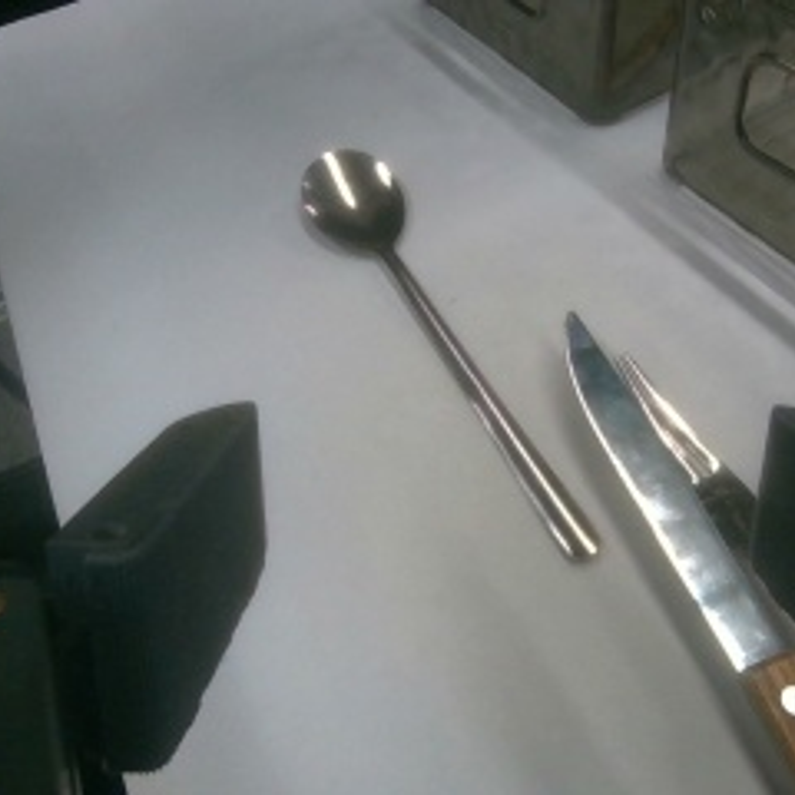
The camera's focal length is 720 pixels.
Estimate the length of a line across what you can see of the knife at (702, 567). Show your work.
True span: about 1.4 cm
Endpoints: (683, 580), (731, 550)
Span in the image = sqrt((731 - 683)^2 + (580 - 550)^2) = 57 px
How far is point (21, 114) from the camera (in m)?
0.35
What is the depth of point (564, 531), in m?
0.19
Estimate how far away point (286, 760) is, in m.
0.17
